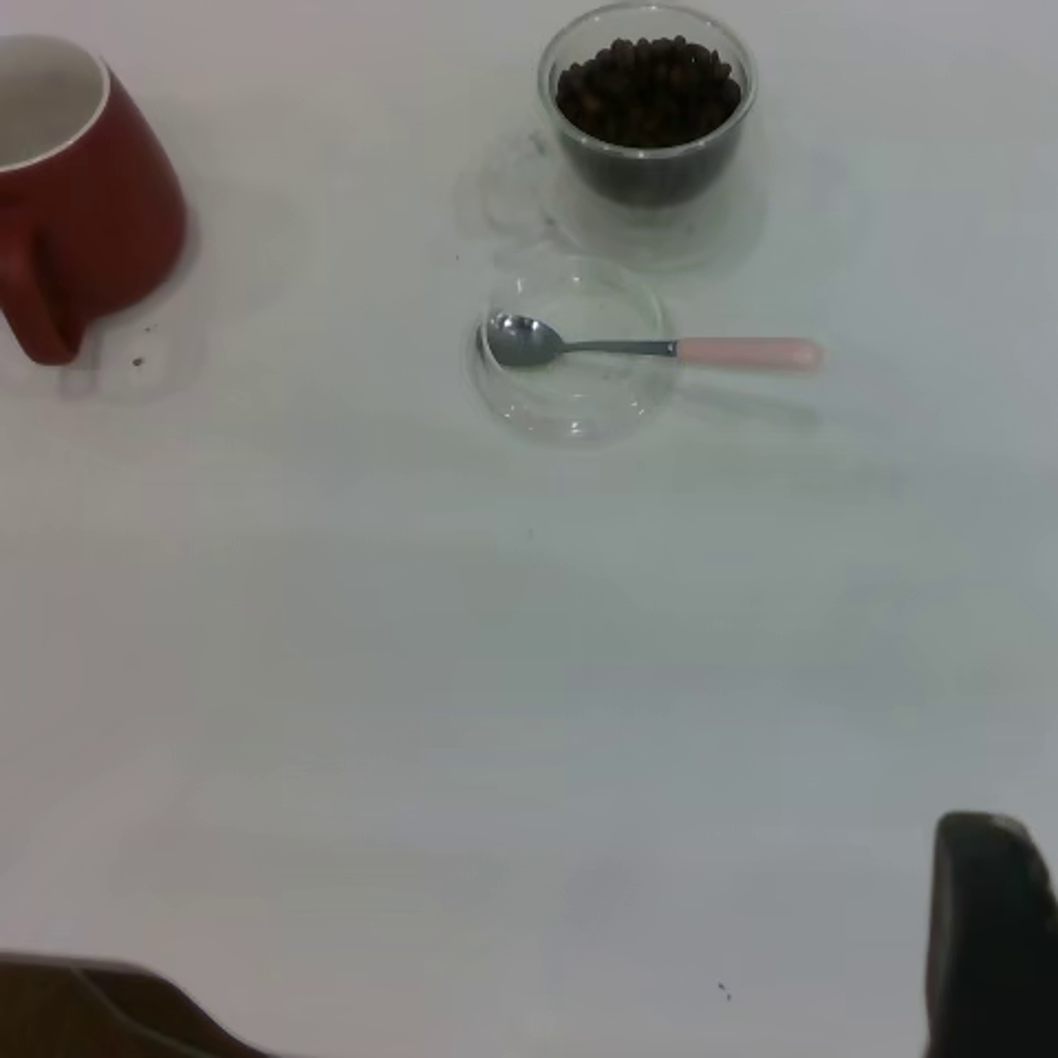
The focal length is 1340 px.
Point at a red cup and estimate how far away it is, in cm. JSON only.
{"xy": [91, 192], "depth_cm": 51.7}
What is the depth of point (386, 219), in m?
0.598
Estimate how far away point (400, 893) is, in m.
0.457
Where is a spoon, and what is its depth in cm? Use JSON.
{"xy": [521, 340], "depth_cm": 55.6}
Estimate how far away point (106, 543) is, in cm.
52.0
